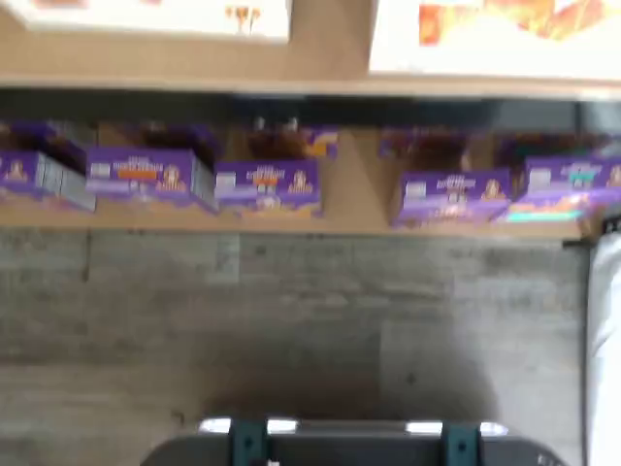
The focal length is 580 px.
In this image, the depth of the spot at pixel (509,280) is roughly 39 in.
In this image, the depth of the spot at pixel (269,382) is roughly 39 in.
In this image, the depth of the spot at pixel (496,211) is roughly 32 in.
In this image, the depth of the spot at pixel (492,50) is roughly 11 in.
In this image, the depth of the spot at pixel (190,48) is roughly 12 in.
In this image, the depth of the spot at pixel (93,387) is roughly 40 in.
